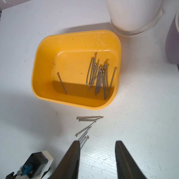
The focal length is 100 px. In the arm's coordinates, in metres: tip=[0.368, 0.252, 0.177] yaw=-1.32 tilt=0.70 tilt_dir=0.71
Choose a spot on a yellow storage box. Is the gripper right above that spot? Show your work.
Yellow storage box: pixel (37, 61)
Where the gripper would land: (120, 120)
Gap right in the picture ≈ -0.222 m
Gap up in the picture ≈ 0.149 m
Picture right, in the arm's axes = (cos(yaw), sin(yaw)) = (cos(-1.32), sin(-1.32)) = (0.248, -0.969)
Picture up, in the arm's axes = (-sin(yaw), cos(yaw)) = (0.969, 0.248)
Move = gap right · picture right + gap up · picture up = -0.222 · (0.248, -0.969) + 0.149 · (0.969, 0.248) = (0.089, 0.252) m
Goal = tip + move = (0.368, 0.252) + (0.089, 0.252) = (0.457, 0.504) m
Distance to move = √(0.089² + 0.252²) = 0.267 m
Lined up (within 0.02 m)? 0.267 ≥ 0.02, so no
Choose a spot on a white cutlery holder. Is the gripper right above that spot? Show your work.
White cutlery holder: pixel (133, 15)
Where the gripper would land: (120, 120)
Gap right in the picture ≈ 0.039 m
Gap up in the picture ≈ 0.194 m
Picture right, in the arm's axes = (cos(yaw), sin(yaw)) = (cos(-1.32), sin(-1.32)) = (0.248, -0.969)
Picture up, in the arm's axes = (-sin(yaw), cos(yaw)) = (0.969, 0.248)
Move = gap right · picture right + gap up · picture up = 0.039 · (0.248, -0.969) + 0.194 · (0.969, 0.248) = (0.198, 0.010) m
Goal = tip + move = (0.368, 0.252) + (0.198, 0.010) = (0.566, 0.262) m
Distance to move = √(0.198² + 0.010²) = 0.198 m
Lined up (within 0.02 m)? 0.198 ≥ 0.02, so no
